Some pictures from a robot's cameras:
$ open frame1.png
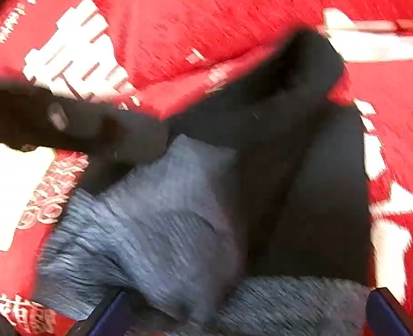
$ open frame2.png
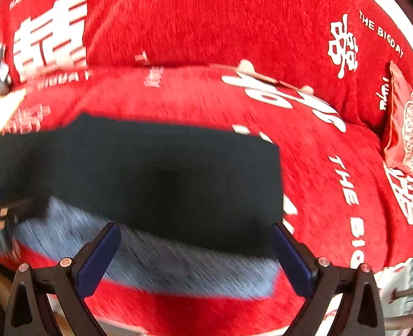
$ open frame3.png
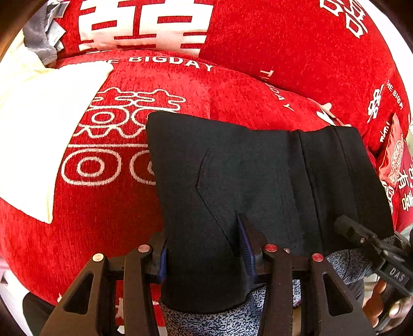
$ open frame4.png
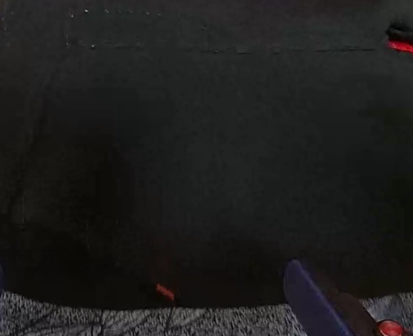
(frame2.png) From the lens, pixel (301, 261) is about 0.070 m away.
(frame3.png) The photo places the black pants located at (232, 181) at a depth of 0.132 m.
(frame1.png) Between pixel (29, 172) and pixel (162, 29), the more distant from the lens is pixel (29, 172).
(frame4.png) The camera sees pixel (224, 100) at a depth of 0.203 m.
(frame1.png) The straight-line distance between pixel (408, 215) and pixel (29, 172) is 0.765 m.
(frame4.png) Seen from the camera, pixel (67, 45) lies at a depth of 0.206 m.
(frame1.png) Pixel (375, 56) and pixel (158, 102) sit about 0.394 m from each other.
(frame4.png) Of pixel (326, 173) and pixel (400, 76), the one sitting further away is pixel (400, 76).
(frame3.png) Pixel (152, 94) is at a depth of 0.225 m.
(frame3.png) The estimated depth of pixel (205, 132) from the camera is 0.145 m.
